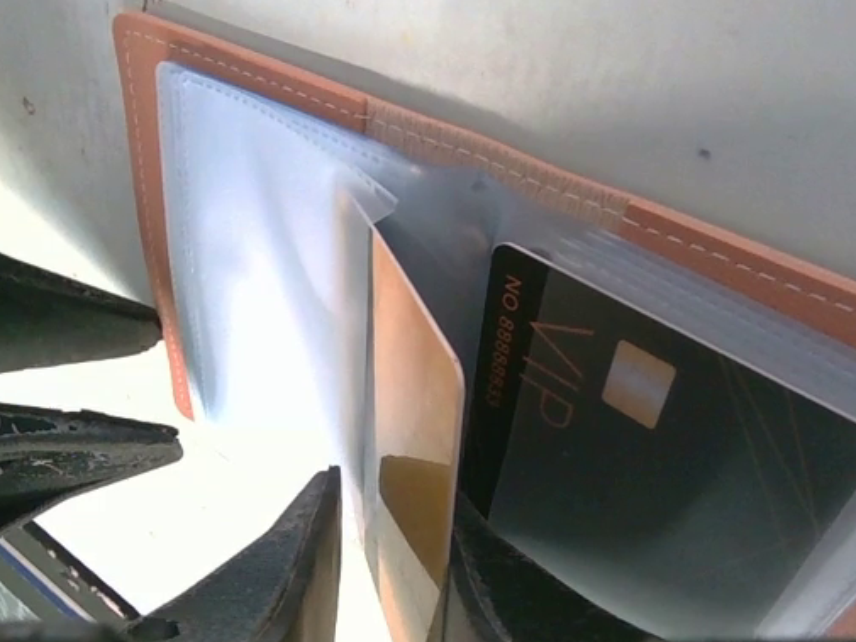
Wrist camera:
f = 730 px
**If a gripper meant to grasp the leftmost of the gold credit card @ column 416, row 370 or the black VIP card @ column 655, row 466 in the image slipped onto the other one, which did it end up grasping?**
the black VIP card

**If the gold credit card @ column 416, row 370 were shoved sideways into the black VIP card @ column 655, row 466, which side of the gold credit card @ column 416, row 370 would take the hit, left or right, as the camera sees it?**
right

